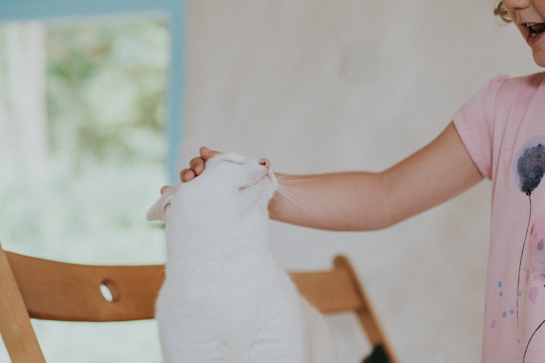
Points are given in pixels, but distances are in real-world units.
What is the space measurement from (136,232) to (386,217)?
1424mm

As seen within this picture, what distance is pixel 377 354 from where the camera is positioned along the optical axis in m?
1.48

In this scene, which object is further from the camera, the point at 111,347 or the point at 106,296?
the point at 111,347

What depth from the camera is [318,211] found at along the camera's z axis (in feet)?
3.19

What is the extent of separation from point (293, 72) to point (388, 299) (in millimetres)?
607

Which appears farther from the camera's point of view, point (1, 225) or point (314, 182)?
point (1, 225)

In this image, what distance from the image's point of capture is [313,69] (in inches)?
73.9

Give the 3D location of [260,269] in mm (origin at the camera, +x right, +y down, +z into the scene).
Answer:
(-14, 105, 886)

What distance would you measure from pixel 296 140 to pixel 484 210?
0.48 metres

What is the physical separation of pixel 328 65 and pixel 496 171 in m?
1.01

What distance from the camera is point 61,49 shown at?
2.40 meters

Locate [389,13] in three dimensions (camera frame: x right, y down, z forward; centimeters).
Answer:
(28, -40, 185)

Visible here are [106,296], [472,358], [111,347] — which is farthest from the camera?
[111,347]

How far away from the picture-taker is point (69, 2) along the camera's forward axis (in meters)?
2.37

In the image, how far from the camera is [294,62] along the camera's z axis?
1894mm

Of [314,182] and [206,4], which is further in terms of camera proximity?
[206,4]

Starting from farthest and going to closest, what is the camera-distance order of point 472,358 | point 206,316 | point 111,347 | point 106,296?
point 111,347
point 472,358
point 106,296
point 206,316

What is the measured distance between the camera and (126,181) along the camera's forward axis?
233 cm

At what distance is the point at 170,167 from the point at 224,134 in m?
0.38

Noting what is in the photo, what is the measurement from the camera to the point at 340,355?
1.76 metres

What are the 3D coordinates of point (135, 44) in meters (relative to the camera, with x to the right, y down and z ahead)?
(-0.42, -0.42, 2.34)

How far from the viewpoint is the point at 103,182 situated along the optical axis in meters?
2.34

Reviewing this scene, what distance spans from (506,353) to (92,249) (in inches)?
67.3
